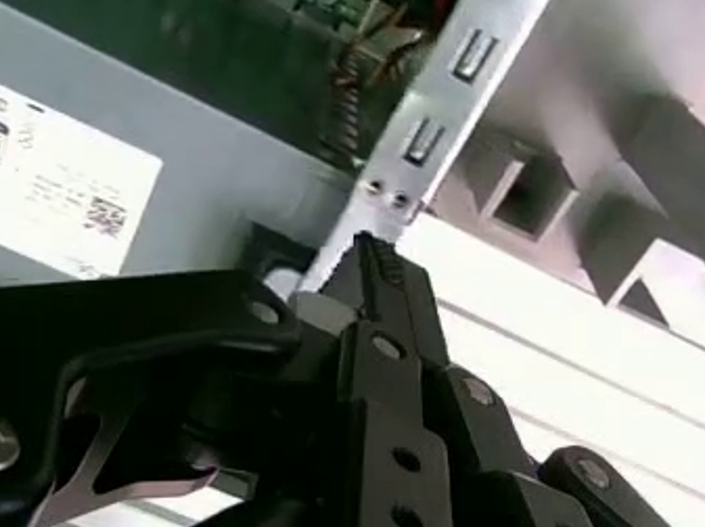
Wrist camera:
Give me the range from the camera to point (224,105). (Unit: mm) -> 212 mm from the camera.
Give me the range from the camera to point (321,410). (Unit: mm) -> 112 mm from the camera.
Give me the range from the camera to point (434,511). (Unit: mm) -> 87 mm from the camera.
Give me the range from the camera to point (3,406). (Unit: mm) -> 78 mm from the camera.
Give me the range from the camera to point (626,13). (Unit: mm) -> 343 mm from the camera.
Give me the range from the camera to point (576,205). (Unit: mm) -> 379 mm from the camera.
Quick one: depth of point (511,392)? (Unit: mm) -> About 431 mm.
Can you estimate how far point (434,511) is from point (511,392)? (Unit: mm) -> Approximately 354 mm.
